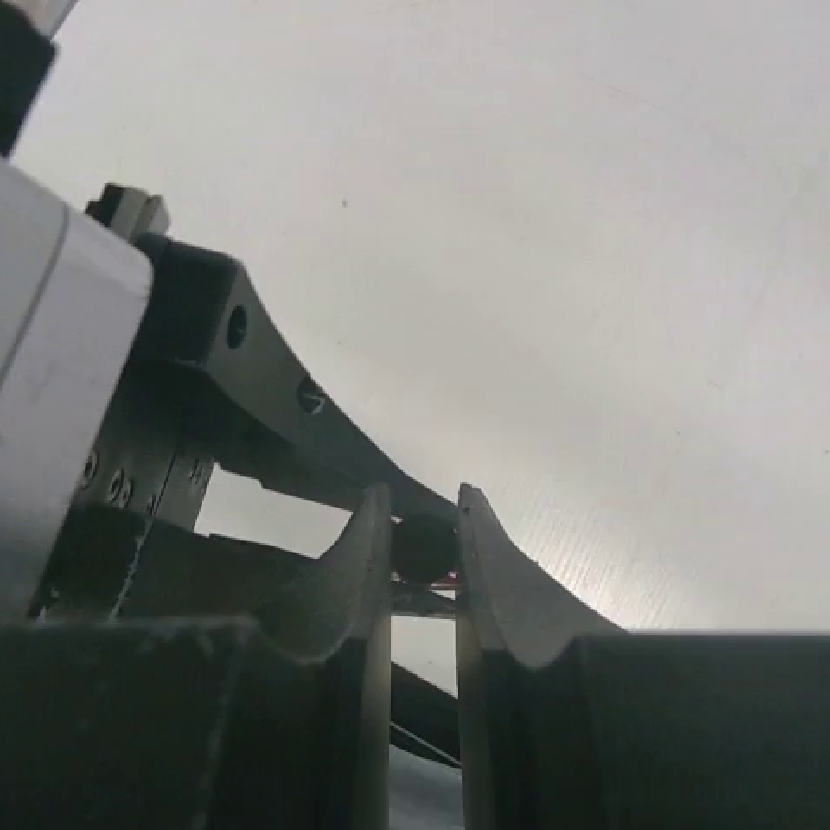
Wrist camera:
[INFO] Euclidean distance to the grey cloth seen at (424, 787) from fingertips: 304 millimeters
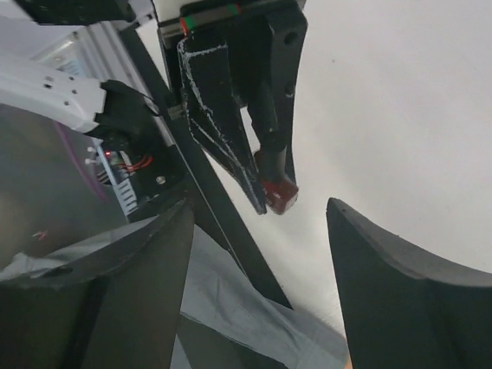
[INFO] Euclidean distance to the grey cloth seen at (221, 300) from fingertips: 342 millimeters
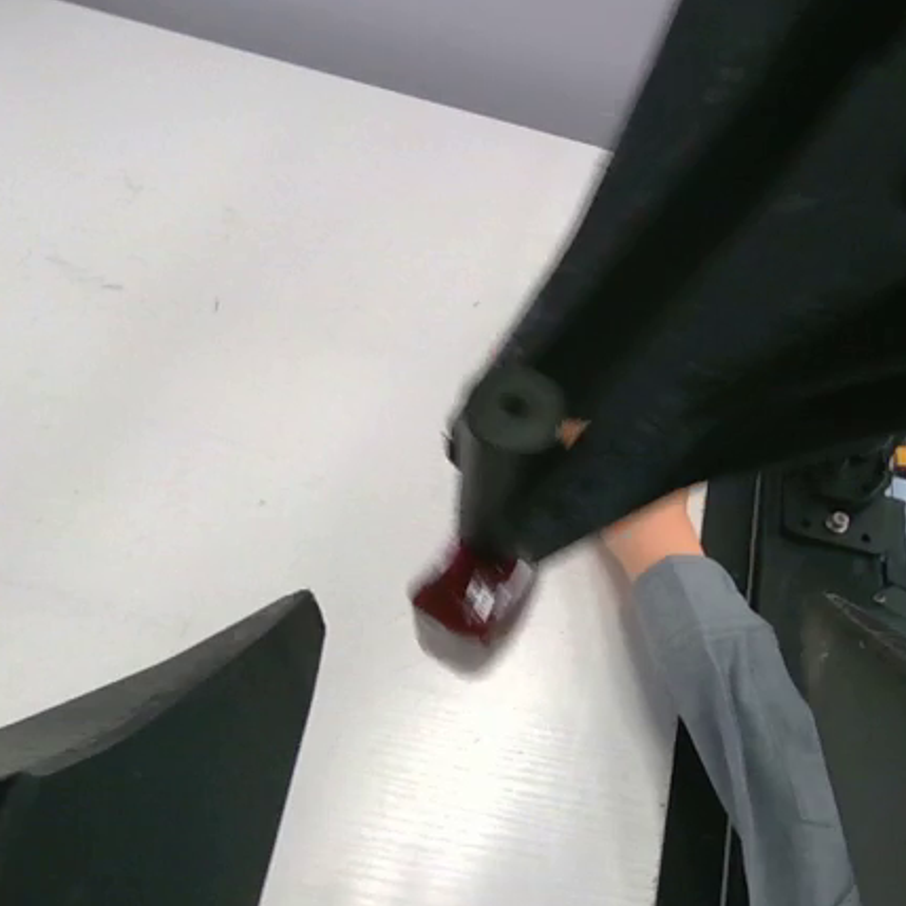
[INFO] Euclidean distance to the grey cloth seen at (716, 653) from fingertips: 279 millimeters
